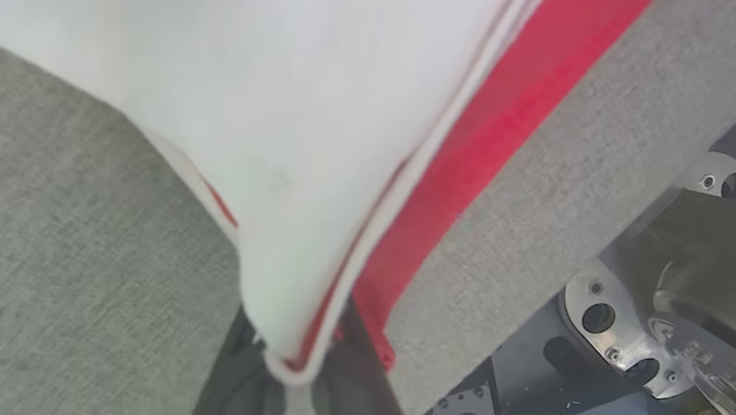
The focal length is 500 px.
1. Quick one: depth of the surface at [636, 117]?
14 cm
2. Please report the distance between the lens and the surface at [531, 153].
14 cm
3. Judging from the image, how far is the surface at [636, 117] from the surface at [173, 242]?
12 cm
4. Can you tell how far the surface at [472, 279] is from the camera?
14 cm
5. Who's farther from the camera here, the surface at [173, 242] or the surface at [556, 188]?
the surface at [556, 188]
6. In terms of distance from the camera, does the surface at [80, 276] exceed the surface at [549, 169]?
no
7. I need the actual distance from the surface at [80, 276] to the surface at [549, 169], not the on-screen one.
12 cm
